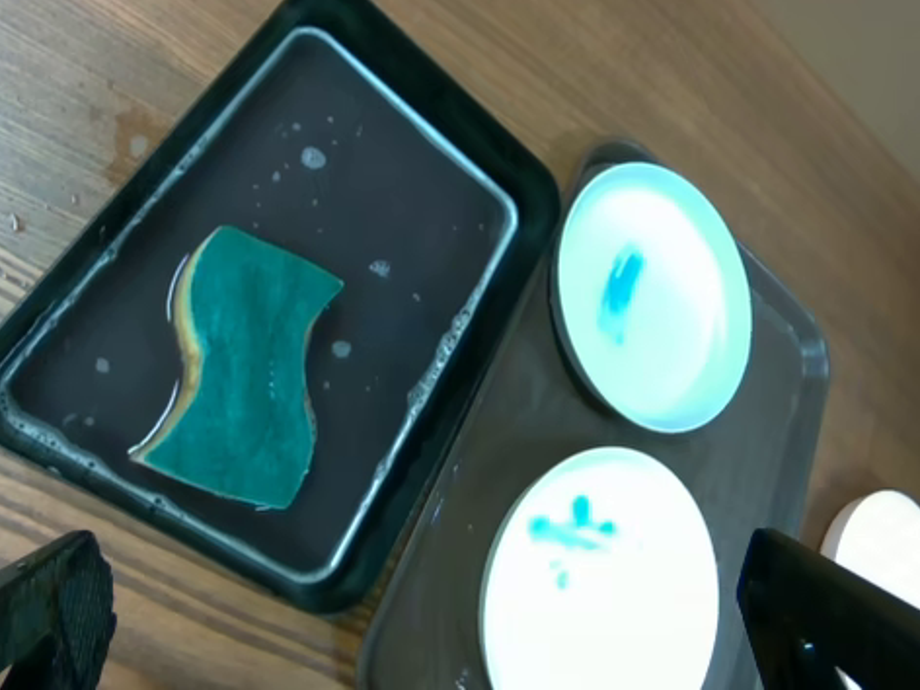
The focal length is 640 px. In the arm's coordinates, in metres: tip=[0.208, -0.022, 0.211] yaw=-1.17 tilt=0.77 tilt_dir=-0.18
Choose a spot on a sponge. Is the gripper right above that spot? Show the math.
Sponge: at (246, 369)
Spot straight below the gripper: (205, 485)
Gap right in the image ≈ 0.014 m
Gap up in the image ≈ 0.049 m
Image right, in the arm's axes = (cos(yaw), sin(yaw)) = (cos(-1.17), sin(-1.17)) = (0.390, -0.921)
Image up, in the arm's axes = (-sin(yaw), cos(yaw)) = (0.921, 0.390)
Move = gap right × image right + gap up × image up = 0.014 × (0.390, -0.921) + 0.049 × (0.921, 0.390) = (0.051, 0.006) m
Target = tip + move = (0.208, -0.022) + (0.051, 0.006) = (0.259, -0.016) m
Distance to move = √(0.051² + 0.006²) = 0.051 m
Lined up (within 0.02 m)? 0.051 ≥ 0.02, so no
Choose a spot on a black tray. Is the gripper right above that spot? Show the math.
Black tray: at (369, 166)
Spot straight below the gripper: (205, 485)
Gap right in the image ≈ 0.080 m
Gap up in the image ≈ 0.168 m
Image right, in the arm's axes = (cos(yaw), sin(yaw)) = (cos(-1.17), sin(-1.17)) = (0.390, -0.921)
Image up, in the arm's axes = (-sin(yaw), cos(yaw)) = (0.921, 0.390)
Move = gap right × image right + gap up × image up = 0.080 × (0.390, -0.921) + 0.168 × (0.921, 0.390) = (0.186, -0.008) m
Target = tip + move = (0.208, -0.022) + (0.186, -0.008) = (0.394, -0.030) m
Distance to move = √(0.186² + (-0.008)²) = 0.186 m
Lined up (within 0.02 m)? 0.186 ≥ 0.02, so no
